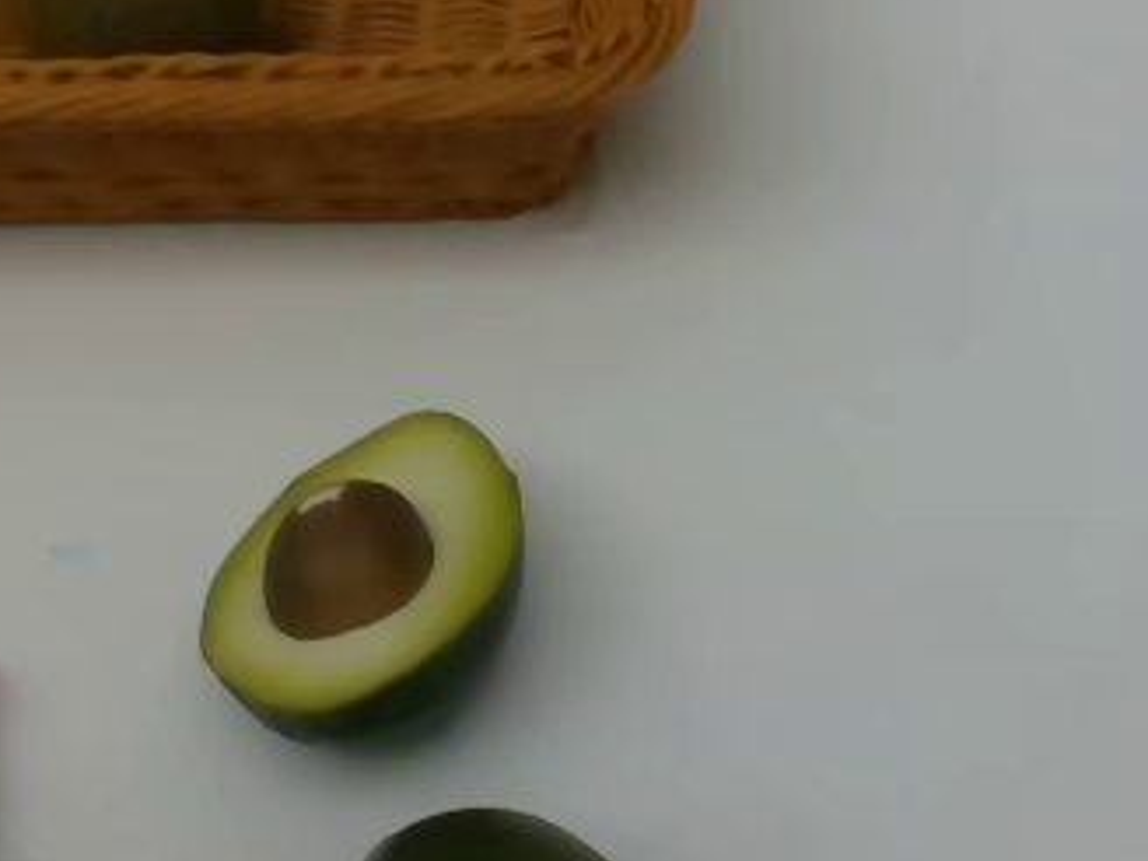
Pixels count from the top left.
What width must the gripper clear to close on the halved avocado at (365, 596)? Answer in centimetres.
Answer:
Just about 7.5 centimetres.
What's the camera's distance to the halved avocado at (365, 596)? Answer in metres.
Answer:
Its depth is about 0.429 metres.
